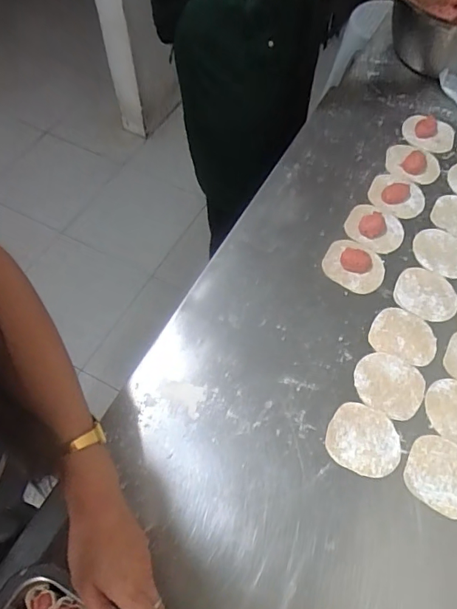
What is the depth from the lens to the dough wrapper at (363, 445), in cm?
54.6
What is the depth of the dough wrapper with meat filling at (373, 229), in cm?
70.7
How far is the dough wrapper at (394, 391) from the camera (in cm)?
58.1
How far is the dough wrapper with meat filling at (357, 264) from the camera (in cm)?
67.3
